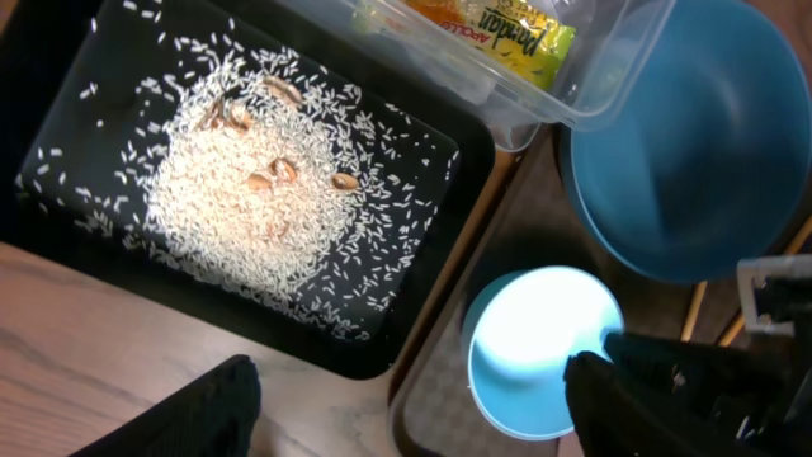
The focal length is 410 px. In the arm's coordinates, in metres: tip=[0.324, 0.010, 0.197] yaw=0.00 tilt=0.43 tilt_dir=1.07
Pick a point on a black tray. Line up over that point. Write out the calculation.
Black tray: at (353, 359)
Where the gripper would land: (345, 254)
Offset right in the image ≈ 0.005 m
Offset up in the image ≈ -0.075 m
Image right, in the arm's axes = (cos(yaw), sin(yaw)) = (cos(0.00), sin(0.00)) = (1.000, 0.000)
Image up, in the arm's axes = (-sin(yaw), cos(yaw)) = (0.000, 1.000)
Move = offset right * image right + offset up * image up = 0.005 * (1.000, 0.000) + (-0.075) * (0.000, 1.000) = (0.005, -0.075) m
New position = tip + move = (0.324, 0.010) + (0.005, -0.075) = (0.329, -0.065) m
Length of the move = sqrt(0.005^2 + (-0.075)^2) = 0.075 m
Lined up already (within 0.02 m)? 0.075 >= 0.02, so no
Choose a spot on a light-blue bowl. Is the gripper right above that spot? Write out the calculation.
Light-blue bowl: at (542, 316)
Where the gripper would land: (345, 254)
Offset right in the image ≈ 0.153 m
Offset up in the image ≈ -0.051 m
Image right, in the arm's axes = (cos(yaw), sin(yaw)) = (cos(0.00), sin(0.00)) = (1.000, 0.000)
Image up, in the arm's axes = (-sin(yaw), cos(yaw)) = (0.000, 1.000)
Move = offset right * image right + offset up * image up = 0.153 * (1.000, 0.000) + (-0.051) * (0.000, 1.000) = (0.153, -0.051) m
New position = tip + move = (0.324, 0.010) + (0.153, -0.051) = (0.477, -0.041) m
Length of the move = sqrt(0.153^2 + (-0.051)^2) = 0.161 m
Lined up (within 0.02 m)? 0.161 >= 0.02, so no
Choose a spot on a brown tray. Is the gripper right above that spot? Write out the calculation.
Brown tray: at (537, 236)
Where the gripper would land: (345, 254)
Offset right in the image ≈ 0.149 m
Offset up in the image ≈ 0.012 m
Image right, in the arm's axes = (cos(yaw), sin(yaw)) = (cos(0.00), sin(0.00)) = (1.000, 0.000)
Image up, in the arm's axes = (-sin(yaw), cos(yaw)) = (0.000, 1.000)
Move = offset right * image right + offset up * image up = 0.149 * (1.000, 0.000) + 0.012 * (0.000, 1.000) = (0.149, 0.012) m
New position = tip + move = (0.324, 0.010) + (0.149, 0.012) = (0.473, 0.022) m
Length of the move = sqrt(0.149^2 + 0.012^2) = 0.149 m
Lined up (within 0.02 m)? 0.149 >= 0.02, so no
